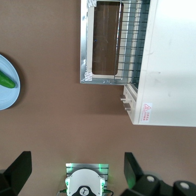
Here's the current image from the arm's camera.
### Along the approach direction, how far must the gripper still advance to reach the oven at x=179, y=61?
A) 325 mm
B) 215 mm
B)

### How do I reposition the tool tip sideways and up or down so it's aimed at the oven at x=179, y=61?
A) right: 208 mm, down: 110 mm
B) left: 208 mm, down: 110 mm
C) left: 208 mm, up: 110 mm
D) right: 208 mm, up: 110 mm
D)

